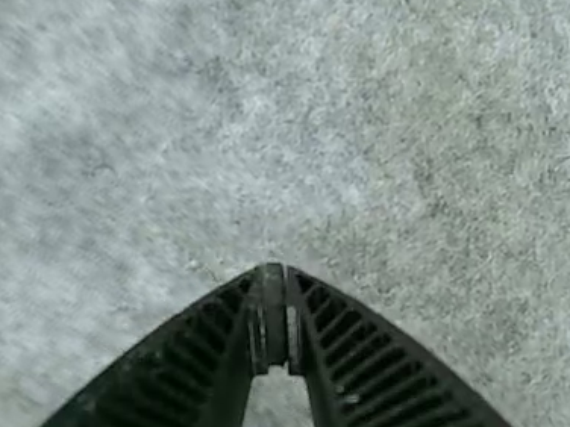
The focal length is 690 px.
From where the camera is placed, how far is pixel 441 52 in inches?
6.33

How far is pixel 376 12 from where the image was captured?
15.4 cm

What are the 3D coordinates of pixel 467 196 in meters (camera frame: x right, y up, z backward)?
(0.045, 0.004, -0.168)

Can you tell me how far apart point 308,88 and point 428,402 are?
81 millimetres

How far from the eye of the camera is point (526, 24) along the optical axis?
166mm

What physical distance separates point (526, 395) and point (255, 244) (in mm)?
85

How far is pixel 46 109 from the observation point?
0.442ft

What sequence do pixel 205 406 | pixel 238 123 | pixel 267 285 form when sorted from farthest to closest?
pixel 238 123
pixel 267 285
pixel 205 406

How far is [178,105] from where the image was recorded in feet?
0.468

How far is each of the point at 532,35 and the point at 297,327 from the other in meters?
0.100

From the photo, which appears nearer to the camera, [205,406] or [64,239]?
[205,406]

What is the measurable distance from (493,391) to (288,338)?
8.3cm

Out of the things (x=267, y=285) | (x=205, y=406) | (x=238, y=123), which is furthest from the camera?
(x=238, y=123)

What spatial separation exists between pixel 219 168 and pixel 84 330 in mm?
43

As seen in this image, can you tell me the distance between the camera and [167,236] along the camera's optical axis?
146 millimetres

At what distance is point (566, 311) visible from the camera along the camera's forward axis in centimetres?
18.1

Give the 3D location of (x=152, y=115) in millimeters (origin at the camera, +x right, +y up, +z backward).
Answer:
(-27, 20, -141)

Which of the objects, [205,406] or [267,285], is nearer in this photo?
[205,406]

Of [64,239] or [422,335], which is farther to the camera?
[422,335]

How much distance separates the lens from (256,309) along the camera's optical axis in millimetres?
119

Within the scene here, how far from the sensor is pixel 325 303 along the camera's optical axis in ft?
0.382

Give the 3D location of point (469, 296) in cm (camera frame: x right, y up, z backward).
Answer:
(4.6, -2.1, -17.2)
